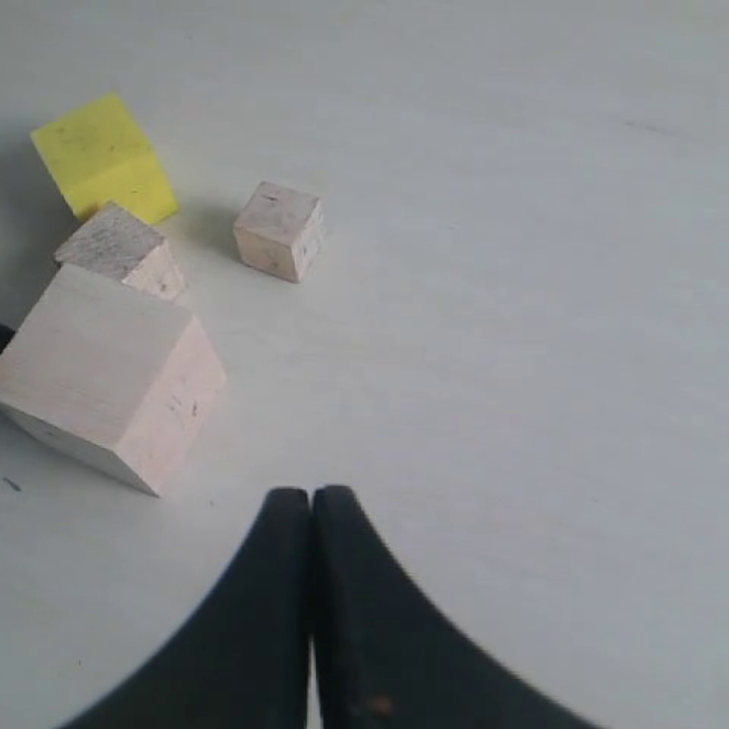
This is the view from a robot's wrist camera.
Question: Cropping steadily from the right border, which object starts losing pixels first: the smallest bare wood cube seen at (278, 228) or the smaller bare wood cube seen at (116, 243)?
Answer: the smallest bare wood cube

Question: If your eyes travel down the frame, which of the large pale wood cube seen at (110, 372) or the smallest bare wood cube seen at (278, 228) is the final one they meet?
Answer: the large pale wood cube

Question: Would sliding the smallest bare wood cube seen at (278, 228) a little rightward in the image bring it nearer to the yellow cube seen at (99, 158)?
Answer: no

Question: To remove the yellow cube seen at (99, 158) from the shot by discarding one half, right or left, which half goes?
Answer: left

